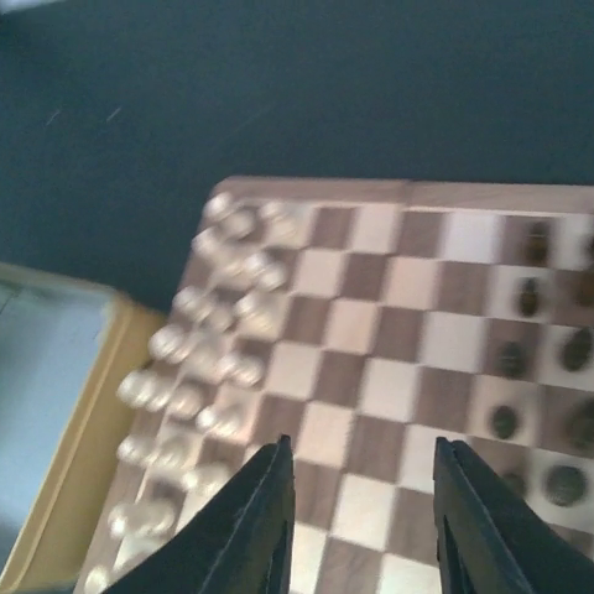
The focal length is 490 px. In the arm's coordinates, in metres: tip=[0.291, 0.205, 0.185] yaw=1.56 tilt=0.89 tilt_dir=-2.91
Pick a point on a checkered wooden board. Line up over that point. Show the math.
Checkered wooden board: pixel (397, 297)
Where the gripper would land: (460, 491)
Error right in the image ≈ -0.024 m
Error up in the image ≈ 0.101 m
Image right, in the arm's axes = (cos(yaw), sin(yaw)) = (cos(1.56), sin(1.56)) = (0.011, 1.000)
Image up, in the arm's axes = (-sin(yaw), cos(yaw)) = (-1.000, 0.011)
Move = error right × image right + error up × image up = -0.024 × (0.011, 1.000) + 0.101 × (-1.000, 0.011) = (-0.101, -0.023) m
Target = tip + move = (0.291, 0.205) + (-0.101, -0.023) = (0.190, 0.182) m
Distance to move = √((-0.101)² + (-0.023)²) = 0.104 m
Lined up before moving (within 0.02 m)? 0.104 ≥ 0.02, so no
